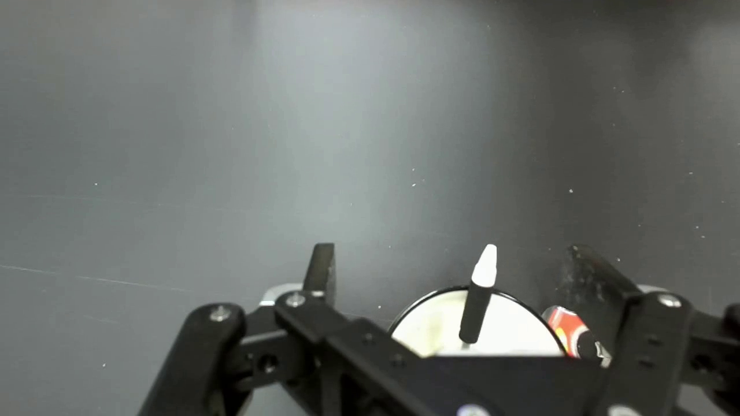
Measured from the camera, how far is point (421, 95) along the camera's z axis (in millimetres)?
349

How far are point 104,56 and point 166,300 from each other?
0.709 ft

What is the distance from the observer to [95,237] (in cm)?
30.2

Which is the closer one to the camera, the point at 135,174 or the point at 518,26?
the point at 135,174

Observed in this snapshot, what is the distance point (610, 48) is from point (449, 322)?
30.6cm

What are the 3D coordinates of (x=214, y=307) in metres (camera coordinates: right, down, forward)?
(-0.040, 0.025, 0.108)

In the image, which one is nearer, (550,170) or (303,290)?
(303,290)

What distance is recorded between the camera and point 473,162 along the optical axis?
1.083 ft

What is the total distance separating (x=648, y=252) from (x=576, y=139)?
100mm

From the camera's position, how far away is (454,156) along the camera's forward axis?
13.05 inches

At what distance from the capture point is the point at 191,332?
0.100m

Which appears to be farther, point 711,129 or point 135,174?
point 711,129

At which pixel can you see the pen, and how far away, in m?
[477, 306], 0.199 m

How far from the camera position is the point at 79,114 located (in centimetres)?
33.4

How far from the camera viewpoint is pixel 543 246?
309 millimetres

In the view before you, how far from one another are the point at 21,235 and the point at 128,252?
0.255ft

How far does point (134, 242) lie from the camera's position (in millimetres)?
302

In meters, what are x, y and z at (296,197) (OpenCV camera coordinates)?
(-0.057, -0.009, 0.316)
